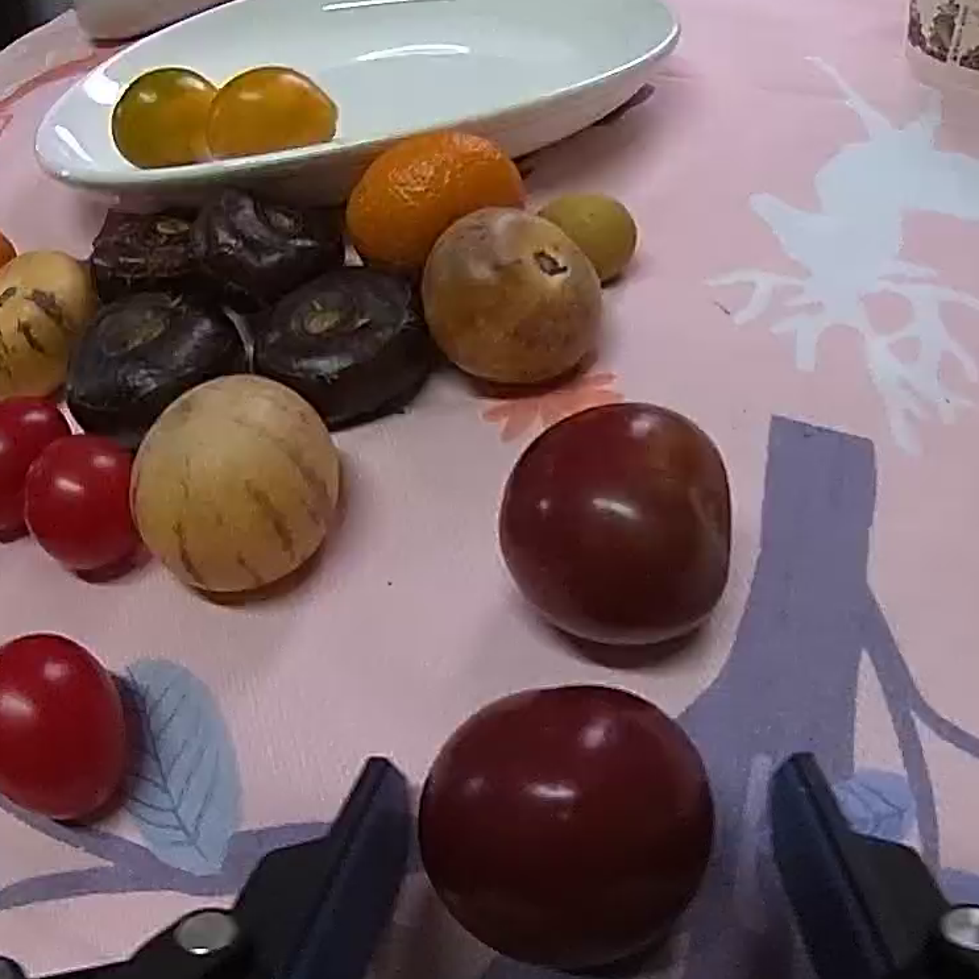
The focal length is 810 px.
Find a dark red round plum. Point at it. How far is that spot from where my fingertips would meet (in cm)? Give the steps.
Where the fingertips would meet: at (600, 791), depth: about 12.9 cm
Dark red round plum: at (565, 825), depth: about 9.3 cm
Forward = object depth - fingertip depth = 9.3 - 12.9 = -3.6 cm
Right of the fingertips: about -0.4 cm
Down from the fingertips: about -0.6 cm
Distance = sqrt(forward^2 + right^2 + down^2) = sqrt((-3.6)^2 + (-0.4)^2 + (-0.6)^2) = 3.7 cm
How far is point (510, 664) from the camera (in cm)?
14.2
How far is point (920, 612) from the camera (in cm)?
14.6
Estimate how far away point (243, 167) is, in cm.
18.1
